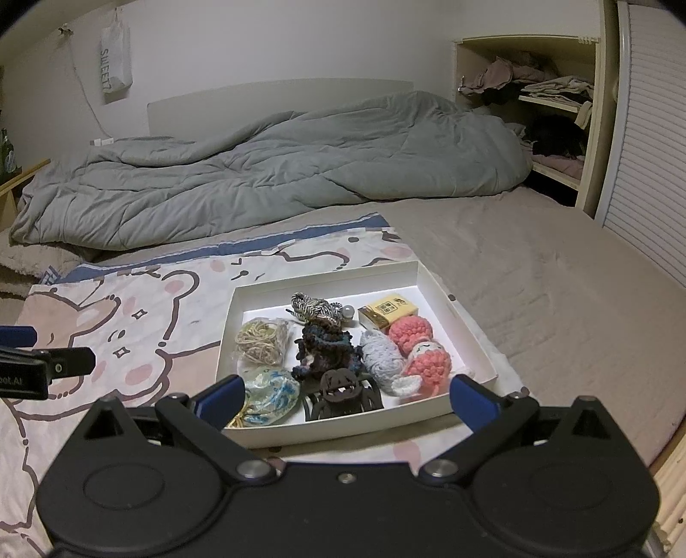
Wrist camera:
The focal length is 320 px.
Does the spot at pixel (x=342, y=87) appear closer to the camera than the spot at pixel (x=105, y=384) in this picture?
Nope
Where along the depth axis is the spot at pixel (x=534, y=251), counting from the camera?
0.655 m
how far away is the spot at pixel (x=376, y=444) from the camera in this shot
0.318 m
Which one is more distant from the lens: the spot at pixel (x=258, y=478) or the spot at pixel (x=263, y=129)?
The spot at pixel (x=263, y=129)
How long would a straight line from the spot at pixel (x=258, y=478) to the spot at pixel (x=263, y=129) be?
1.220 m
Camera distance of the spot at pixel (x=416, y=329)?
0.395 m
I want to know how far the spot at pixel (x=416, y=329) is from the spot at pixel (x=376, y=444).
0.151 m
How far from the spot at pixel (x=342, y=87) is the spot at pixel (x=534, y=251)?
1.019 m
